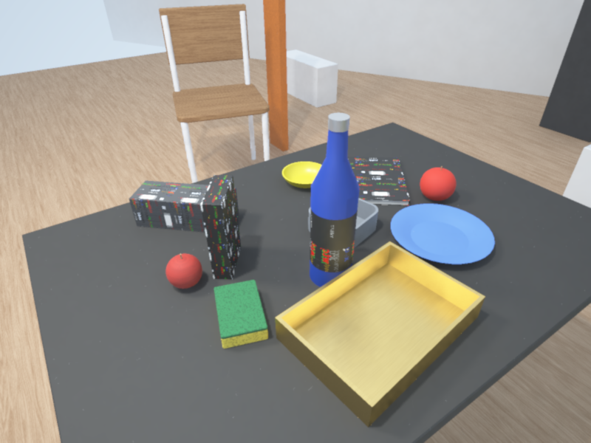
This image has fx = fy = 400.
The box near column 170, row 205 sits 82.0 cm from the camera.
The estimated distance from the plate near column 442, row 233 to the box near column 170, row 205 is 56.2 cm.
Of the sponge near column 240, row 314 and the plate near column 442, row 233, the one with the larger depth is the plate.
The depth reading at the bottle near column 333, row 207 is 60.8 cm.
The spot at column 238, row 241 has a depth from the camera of 78.4 cm.
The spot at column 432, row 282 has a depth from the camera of 69.1 cm.
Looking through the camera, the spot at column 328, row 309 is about 66.7 cm away.
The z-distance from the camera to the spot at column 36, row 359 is 132.7 cm.
